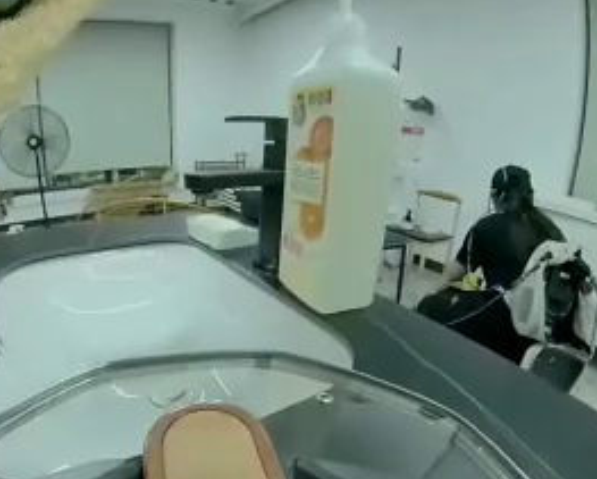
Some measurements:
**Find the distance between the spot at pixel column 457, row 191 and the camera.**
About 2.80 meters.

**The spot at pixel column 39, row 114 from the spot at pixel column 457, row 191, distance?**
About 4.60 meters.

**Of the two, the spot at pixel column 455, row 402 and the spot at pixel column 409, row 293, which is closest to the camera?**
The spot at pixel column 455, row 402.

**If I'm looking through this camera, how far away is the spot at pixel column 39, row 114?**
About 3.45 meters.

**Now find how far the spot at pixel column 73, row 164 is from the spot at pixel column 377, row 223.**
About 4.83 meters.

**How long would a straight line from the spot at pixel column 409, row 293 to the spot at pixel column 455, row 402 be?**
About 2.22 meters.

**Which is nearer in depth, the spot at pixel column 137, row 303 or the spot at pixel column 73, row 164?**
The spot at pixel column 137, row 303.

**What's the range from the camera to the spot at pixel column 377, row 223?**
About 0.32 meters.

